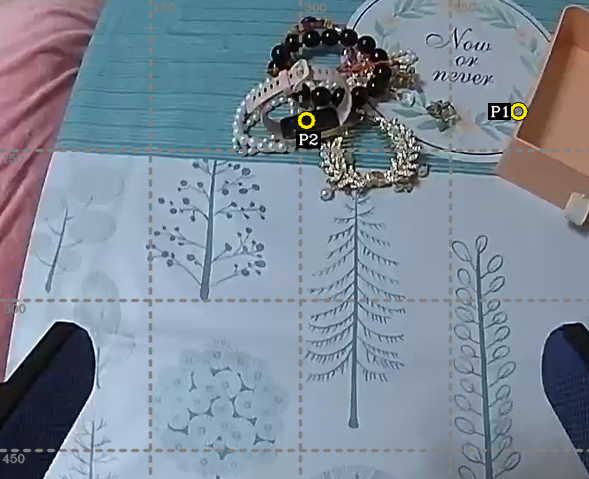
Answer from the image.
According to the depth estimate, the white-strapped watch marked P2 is 38.5 centimetres from the camera.
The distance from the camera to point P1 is 40.0 centimetres.
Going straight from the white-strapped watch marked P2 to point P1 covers 17.6 centimetres.
